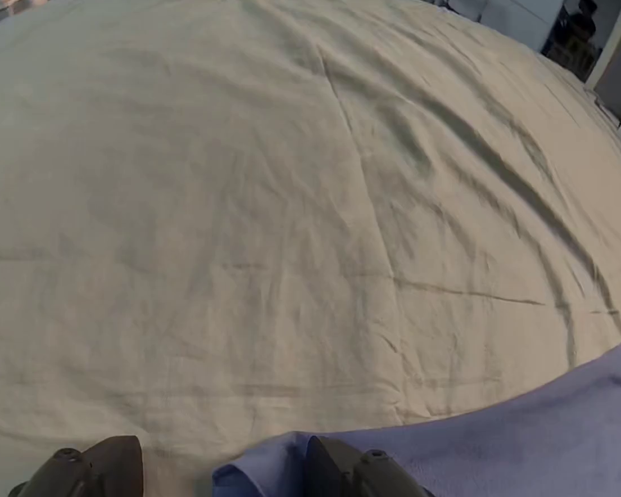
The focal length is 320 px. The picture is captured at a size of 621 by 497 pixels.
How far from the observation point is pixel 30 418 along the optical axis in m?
0.075

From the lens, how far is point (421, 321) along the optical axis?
134 mm

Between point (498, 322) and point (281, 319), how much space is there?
0.361ft

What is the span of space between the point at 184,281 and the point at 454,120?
0.785 feet

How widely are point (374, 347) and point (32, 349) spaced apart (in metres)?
0.142

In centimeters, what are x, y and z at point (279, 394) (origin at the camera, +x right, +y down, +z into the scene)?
(-0.9, 5.2, 10.5)

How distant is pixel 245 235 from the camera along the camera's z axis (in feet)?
0.453

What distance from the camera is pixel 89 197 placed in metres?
0.135

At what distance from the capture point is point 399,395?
114 millimetres

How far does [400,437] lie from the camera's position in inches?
4.11

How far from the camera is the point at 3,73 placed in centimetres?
21.6

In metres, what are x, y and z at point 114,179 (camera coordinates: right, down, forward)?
(-0.099, -0.040, 0.144)

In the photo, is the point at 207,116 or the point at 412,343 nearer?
the point at 412,343

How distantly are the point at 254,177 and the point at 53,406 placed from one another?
0.139 m

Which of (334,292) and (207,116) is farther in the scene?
(207,116)

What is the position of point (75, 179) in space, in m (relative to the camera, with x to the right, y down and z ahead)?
(-0.125, -0.044, 0.140)

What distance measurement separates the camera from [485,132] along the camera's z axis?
244mm

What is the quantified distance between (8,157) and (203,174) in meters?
0.147

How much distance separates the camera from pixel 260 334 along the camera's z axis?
0.380 ft

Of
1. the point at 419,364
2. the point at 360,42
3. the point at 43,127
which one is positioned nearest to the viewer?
the point at 419,364

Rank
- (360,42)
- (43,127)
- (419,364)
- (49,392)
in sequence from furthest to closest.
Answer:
(360,42) → (43,127) → (419,364) → (49,392)

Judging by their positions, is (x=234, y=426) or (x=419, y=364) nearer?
(x=234, y=426)

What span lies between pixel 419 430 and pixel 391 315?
0.158 ft
